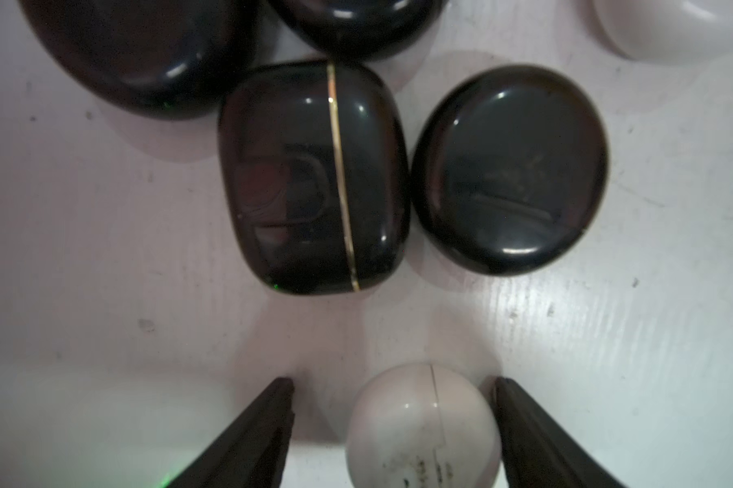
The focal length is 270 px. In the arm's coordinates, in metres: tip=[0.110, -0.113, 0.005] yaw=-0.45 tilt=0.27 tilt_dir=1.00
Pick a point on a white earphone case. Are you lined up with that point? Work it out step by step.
White earphone case: at (422, 421)
Where the gripper would land: (392, 394)
Offset right in the image ≈ 0.008 m
Offset up in the image ≈ 0.005 m, ignoring height (the point only appears below the landing spot because of the viewpoint)
Image right, in the arm's axes = (cos(yaw), sin(yaw)) = (cos(-0.45), sin(-0.45)) = (0.900, -0.435)
Image up, in the arm's axes = (-sin(yaw), cos(yaw)) = (0.435, 0.900)
Move = offset right * image right + offset up * image up = 0.008 * (0.900, -0.435) + 0.005 * (0.435, 0.900) = (0.009, 0.001) m
Target = tip + move = (0.110, -0.113) + (0.009, 0.001) = (0.119, -0.112) m
Distance to move = sqrt(0.009^2 + 0.001^2) = 0.009 m
Lined up (within 0.02 m)? 0.009 < 0.02, so yes
